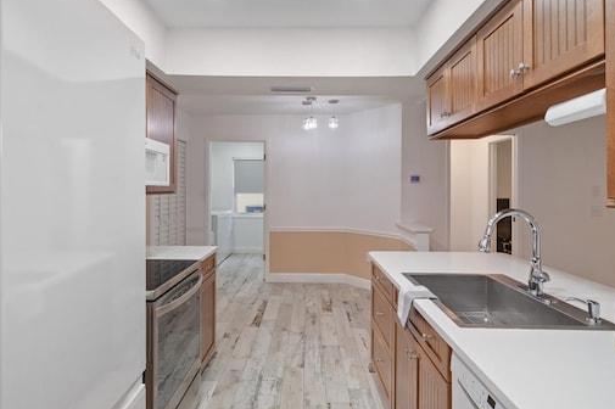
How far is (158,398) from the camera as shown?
1.83 m

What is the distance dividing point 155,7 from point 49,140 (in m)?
2.20

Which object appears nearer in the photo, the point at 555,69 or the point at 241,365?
the point at 555,69

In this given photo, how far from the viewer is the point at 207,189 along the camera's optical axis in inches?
223

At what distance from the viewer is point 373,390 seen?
260 cm

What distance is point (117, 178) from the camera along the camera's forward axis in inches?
39.1

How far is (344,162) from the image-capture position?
555 centimetres

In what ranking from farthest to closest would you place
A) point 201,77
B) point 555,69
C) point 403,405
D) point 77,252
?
point 201,77 → point 403,405 → point 555,69 → point 77,252

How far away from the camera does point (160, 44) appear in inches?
106

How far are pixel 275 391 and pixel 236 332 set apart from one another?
113 centimetres

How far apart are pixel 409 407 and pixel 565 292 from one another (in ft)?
2.90

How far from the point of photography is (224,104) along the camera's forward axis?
4.90 meters

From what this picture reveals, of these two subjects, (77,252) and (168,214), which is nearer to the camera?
(77,252)

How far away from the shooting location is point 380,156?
5.08 metres

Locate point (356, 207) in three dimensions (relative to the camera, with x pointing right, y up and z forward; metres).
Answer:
(0.70, -0.04, 5.45)

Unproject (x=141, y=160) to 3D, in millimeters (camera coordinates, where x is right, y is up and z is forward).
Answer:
(-509, 137, 1151)

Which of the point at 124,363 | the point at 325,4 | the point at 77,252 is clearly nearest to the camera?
the point at 77,252

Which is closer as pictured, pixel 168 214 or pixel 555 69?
pixel 555 69

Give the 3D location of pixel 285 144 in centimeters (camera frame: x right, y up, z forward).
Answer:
(-33, 90, 557)

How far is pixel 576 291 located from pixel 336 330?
2293mm

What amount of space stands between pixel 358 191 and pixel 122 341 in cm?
457

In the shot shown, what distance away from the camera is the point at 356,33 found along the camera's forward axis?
2858 mm

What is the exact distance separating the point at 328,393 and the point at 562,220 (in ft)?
6.62
